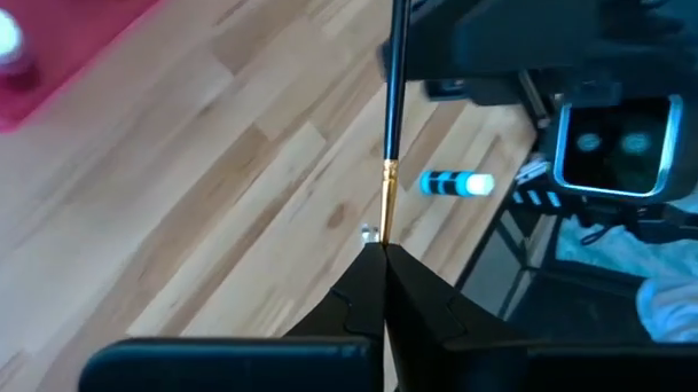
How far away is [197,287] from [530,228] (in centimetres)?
233.5

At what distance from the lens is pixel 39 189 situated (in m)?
0.29

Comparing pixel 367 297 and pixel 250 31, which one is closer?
pixel 367 297

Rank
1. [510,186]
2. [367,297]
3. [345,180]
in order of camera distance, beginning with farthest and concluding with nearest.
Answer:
[510,186], [345,180], [367,297]

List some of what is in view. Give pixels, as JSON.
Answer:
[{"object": "dark-handled paintbrush", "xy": [392, 128]}]

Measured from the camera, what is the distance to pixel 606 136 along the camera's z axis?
0.533ft

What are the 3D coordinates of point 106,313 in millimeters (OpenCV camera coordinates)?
(-216, 104, 324)

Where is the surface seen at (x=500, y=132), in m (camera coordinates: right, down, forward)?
(0.262, -0.110, 0.644)

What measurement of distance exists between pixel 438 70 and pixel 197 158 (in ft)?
0.97

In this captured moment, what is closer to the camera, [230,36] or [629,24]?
[629,24]

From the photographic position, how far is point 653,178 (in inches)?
5.79

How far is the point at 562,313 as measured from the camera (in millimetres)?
2078

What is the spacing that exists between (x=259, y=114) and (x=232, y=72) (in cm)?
4.8

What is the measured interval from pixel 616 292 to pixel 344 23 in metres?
2.21

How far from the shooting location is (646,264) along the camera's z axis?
1947mm

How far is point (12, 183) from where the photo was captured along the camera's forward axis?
282 mm

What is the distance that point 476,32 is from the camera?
91mm

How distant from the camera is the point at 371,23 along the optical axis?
1.535 ft
